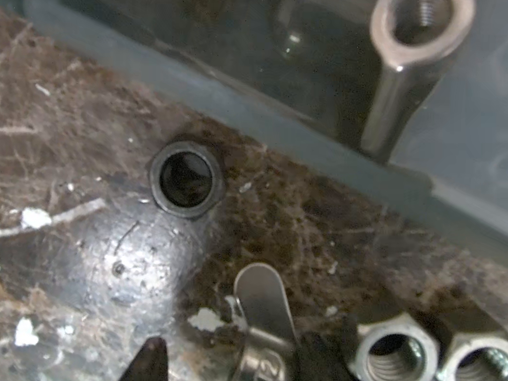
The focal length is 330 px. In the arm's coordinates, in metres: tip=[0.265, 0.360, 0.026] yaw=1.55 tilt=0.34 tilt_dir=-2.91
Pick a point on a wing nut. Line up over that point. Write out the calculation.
Wing nut: at (251, 361)
Going straight down, the gripper lands at: (233, 325)
Error right in the picture ~ 0.006 m
Error up in the picture ~ -0.002 m
Picture right, in the arm's axes = (cos(yaw), sin(yaw)) = (cos(1.55), sin(1.55)) = (0.021, 1.000)
Picture up, in the arm's axes = (-sin(yaw), cos(yaw)) = (-1.000, 0.021)
Move = error right * picture right + error up * picture up = 0.006 * (0.021, 1.000) + (-0.002) * (-1.000, 0.021) = (0.002, 0.006) m
Target = tip + move = (0.265, 0.360) + (0.002, 0.006) = (0.267, 0.366) m
Length of the move = sqrt(0.002**2 + 0.006**2) = 0.006 m
Lined up before moving (within 0.02 m)? 0.006 < 0.02, so yes
